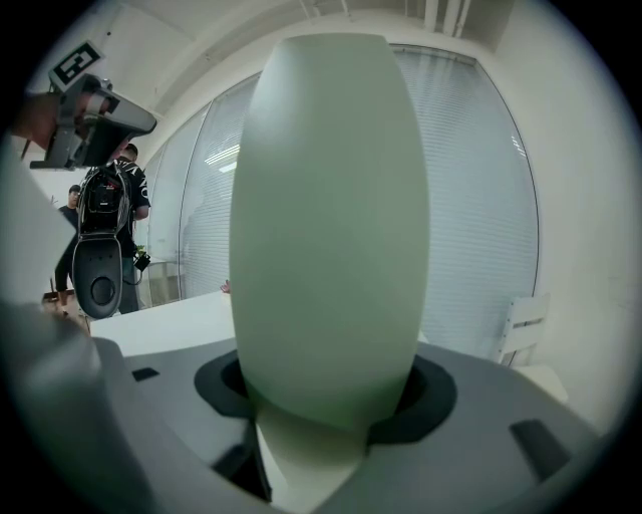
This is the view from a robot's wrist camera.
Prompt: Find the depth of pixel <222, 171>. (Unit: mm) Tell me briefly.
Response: Roughly 774 millimetres from the viewpoint.

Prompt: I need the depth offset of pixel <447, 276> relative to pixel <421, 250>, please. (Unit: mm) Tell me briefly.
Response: By about 436 millimetres.

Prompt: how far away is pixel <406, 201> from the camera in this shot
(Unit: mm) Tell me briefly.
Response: I'd estimate 51 millimetres.

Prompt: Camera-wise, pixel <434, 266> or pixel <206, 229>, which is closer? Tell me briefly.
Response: Pixel <434, 266>, it seems.

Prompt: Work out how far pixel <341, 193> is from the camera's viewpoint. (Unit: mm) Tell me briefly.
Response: 50 millimetres from the camera.

